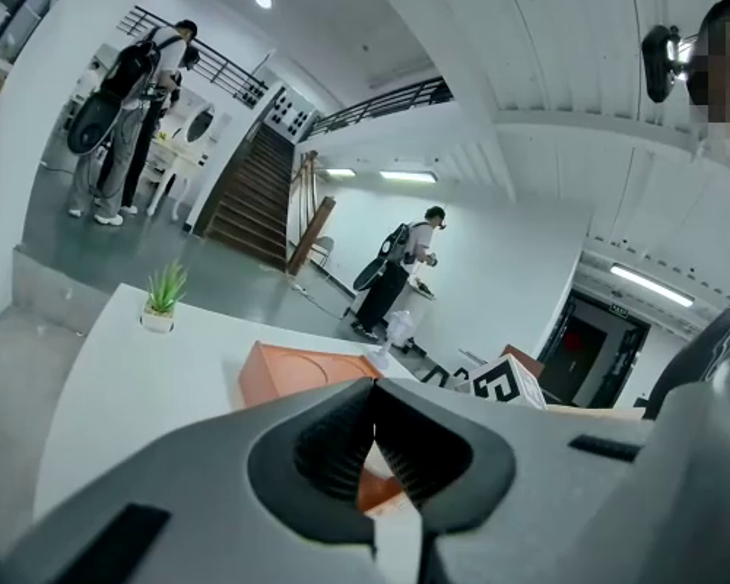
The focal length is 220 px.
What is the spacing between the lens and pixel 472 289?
2.567m

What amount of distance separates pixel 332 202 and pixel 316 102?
6401mm

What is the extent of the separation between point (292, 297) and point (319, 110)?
7948 millimetres

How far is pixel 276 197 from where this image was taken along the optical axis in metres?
3.774

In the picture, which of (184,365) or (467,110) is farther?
(467,110)

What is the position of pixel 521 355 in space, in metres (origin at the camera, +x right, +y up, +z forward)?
(1.604, -0.680, 1.962)

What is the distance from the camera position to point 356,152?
3.842 metres

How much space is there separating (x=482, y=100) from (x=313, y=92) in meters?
7.202

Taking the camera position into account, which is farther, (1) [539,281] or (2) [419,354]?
(2) [419,354]

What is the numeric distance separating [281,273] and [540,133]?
10.795ft

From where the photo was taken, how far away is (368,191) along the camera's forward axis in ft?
14.010

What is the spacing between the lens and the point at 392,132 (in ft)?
8.433

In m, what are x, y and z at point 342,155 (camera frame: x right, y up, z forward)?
(-0.500, 2.964, 4.252)

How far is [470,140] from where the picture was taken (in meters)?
1.906

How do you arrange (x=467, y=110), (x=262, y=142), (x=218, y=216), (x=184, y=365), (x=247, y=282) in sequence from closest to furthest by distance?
(x=184, y=365) < (x=467, y=110) < (x=247, y=282) < (x=218, y=216) < (x=262, y=142)

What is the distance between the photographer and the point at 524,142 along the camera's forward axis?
1624 mm

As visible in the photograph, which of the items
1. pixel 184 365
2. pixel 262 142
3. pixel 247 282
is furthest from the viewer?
pixel 262 142

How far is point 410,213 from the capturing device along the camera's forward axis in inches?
137.53

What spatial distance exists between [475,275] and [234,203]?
3617 mm

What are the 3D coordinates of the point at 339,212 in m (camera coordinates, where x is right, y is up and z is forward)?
(-0.581, 1.794, 4.743)

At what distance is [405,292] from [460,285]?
718 millimetres

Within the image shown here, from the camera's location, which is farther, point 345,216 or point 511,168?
point 345,216

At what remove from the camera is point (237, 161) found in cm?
212.1
